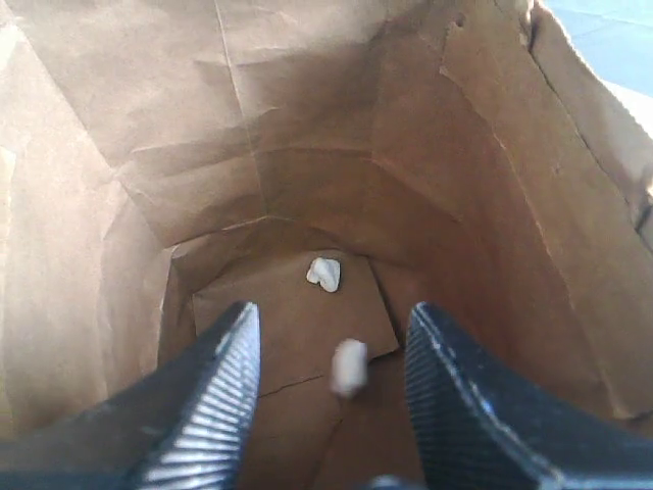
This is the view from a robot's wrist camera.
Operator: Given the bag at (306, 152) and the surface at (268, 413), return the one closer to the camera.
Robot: bag at (306, 152)
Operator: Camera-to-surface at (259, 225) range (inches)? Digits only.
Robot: 13.7
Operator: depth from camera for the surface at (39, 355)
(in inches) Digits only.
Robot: 7.4
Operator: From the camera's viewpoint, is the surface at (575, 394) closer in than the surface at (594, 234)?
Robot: No
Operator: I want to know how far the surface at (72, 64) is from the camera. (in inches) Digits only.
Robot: 7.8
